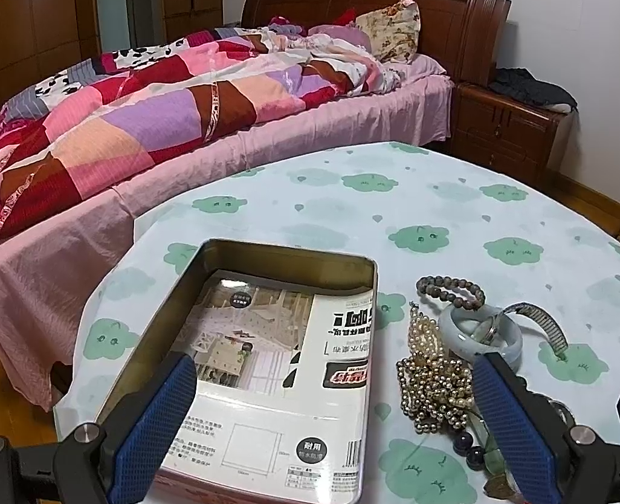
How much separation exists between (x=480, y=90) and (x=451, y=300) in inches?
61.73

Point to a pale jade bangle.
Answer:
(467, 340)

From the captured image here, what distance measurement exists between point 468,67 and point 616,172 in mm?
934

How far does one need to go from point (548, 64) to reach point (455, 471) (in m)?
1.954

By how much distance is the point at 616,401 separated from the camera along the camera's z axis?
0.203 metres

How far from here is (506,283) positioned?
328 mm

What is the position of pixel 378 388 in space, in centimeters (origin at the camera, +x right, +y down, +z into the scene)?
(4.8, 9.8, 25.0)

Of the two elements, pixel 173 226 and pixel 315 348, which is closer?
pixel 315 348

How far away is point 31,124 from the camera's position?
1025 millimetres

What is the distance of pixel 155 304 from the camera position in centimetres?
30.7

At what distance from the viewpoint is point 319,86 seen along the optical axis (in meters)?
1.227

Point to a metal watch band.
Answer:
(545, 323)

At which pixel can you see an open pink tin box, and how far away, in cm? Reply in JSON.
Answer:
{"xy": [268, 260], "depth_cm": 31.8}

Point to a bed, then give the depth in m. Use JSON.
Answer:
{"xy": [159, 119], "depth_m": 0.867}

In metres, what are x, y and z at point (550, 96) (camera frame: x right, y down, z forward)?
(1.081, -0.712, 1.326)

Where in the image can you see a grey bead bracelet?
[450,290]

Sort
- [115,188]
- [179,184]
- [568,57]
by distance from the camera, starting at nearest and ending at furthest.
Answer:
1. [115,188]
2. [179,184]
3. [568,57]

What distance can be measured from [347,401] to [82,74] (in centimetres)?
203.2

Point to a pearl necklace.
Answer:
[434, 383]

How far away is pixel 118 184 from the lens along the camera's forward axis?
798 mm

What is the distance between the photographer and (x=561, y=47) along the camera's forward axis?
1.303m

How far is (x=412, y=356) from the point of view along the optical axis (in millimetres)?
264

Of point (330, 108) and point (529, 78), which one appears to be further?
point (529, 78)
